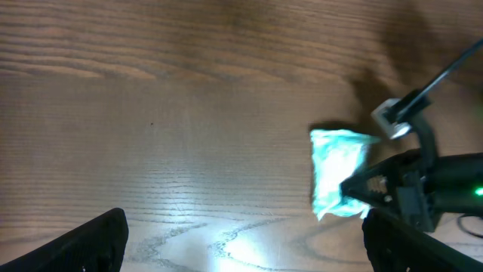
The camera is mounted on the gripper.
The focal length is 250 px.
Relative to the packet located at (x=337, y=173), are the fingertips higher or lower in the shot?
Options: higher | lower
lower
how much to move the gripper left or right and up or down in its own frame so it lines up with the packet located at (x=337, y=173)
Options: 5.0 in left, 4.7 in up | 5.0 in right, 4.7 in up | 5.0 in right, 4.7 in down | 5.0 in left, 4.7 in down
5.0 in right, 4.7 in down
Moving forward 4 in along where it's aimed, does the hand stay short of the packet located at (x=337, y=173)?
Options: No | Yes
Yes
